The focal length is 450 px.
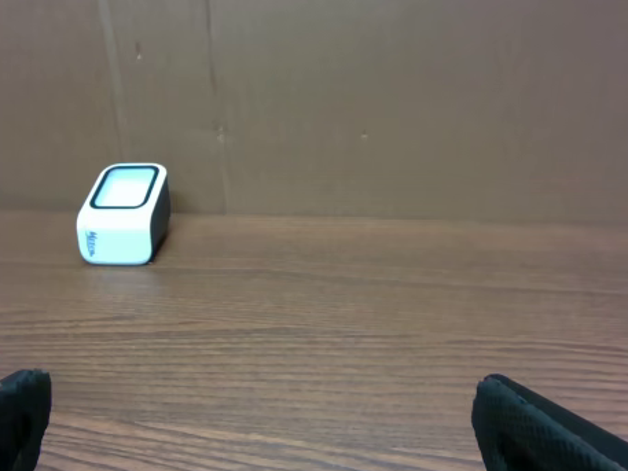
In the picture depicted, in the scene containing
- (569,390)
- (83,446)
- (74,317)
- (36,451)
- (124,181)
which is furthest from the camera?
(124,181)

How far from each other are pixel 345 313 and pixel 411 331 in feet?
0.203

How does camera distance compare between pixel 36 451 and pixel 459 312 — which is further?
pixel 459 312

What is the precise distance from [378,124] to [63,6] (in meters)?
0.436

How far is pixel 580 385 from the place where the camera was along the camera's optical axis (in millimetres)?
360

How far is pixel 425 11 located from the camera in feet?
1.718

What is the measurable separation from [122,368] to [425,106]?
45.4 cm

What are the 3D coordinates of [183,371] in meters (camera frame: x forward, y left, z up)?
(0.354, 0.107, -0.111)

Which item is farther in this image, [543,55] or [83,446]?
[543,55]

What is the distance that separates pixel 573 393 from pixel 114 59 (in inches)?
24.16

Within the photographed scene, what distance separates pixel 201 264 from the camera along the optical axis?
1.685ft

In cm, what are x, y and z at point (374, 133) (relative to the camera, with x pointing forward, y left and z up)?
(58.7, -7.6, 13.1)

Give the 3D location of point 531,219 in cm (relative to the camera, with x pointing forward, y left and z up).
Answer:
(62.3, -28.4, 2.2)

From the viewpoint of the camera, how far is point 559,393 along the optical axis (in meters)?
0.351

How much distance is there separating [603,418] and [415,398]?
0.125 meters

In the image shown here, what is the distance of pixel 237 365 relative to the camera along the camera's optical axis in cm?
36.2

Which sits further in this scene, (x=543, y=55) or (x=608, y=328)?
(x=543, y=55)

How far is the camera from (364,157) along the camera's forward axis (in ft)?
1.971

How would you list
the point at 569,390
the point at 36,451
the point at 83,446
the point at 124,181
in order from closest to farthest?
the point at 36,451
the point at 83,446
the point at 569,390
the point at 124,181

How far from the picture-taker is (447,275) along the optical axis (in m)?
0.502

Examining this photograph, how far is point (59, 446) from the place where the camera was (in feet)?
0.930

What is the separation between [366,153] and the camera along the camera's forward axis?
0.598 meters

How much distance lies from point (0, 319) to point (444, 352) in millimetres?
417
